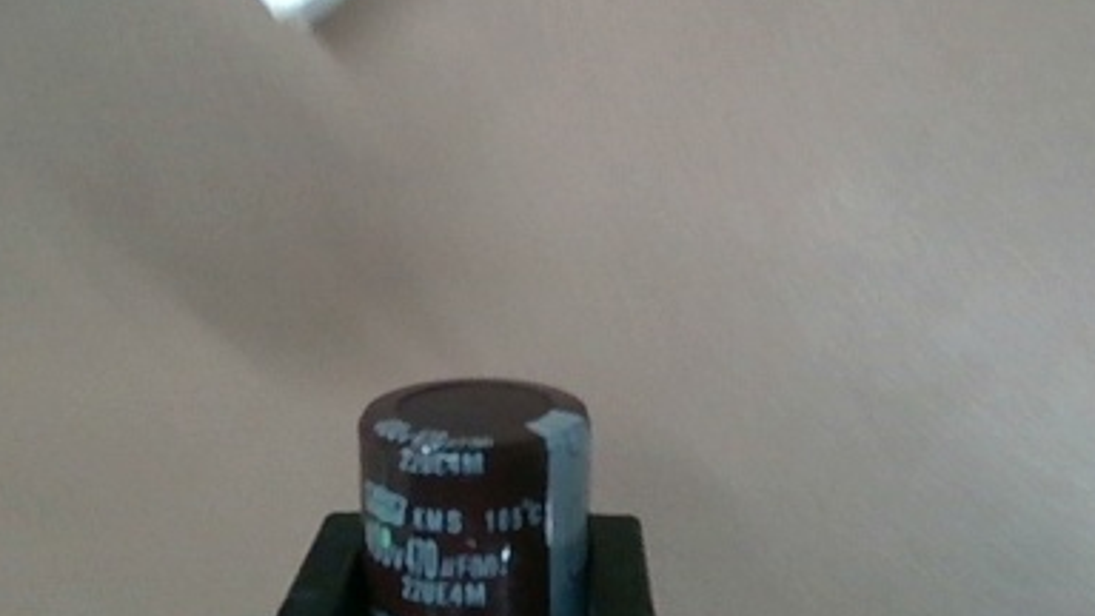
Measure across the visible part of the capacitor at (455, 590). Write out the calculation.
Physical size ≈ 2.7 cm
Edge pixels: (370, 591), (586, 589)
Size in the image = √((586 − 370)² + (591 − 589)²) = 216 px
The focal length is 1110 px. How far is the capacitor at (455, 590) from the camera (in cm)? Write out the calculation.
Depth = focal length × physical size ÷ size in the image = 1110 × 2.7 ÷ 216 = 13.9 cm
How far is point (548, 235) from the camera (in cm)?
22.6
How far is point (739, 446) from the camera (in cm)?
23.4
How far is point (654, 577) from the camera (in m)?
0.238
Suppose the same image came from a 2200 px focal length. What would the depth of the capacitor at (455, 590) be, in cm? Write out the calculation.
Depth = focal length × physical size ÷ size in the image = 2200 × 2.7 ÷ 216 = 27.5 cm
